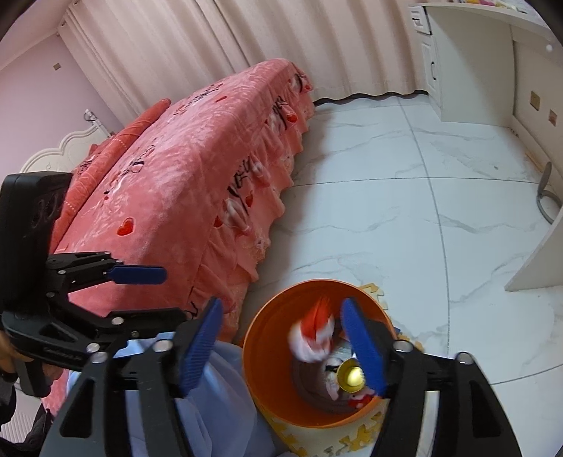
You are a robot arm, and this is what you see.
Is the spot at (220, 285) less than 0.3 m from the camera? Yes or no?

No.

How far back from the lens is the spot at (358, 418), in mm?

About 201 mm.

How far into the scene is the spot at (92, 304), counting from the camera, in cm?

About 29.6 cm.

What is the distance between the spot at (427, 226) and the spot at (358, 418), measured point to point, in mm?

About 680 mm.

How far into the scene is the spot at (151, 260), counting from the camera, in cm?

About 39.0 cm.

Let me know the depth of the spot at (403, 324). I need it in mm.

About 535 mm.

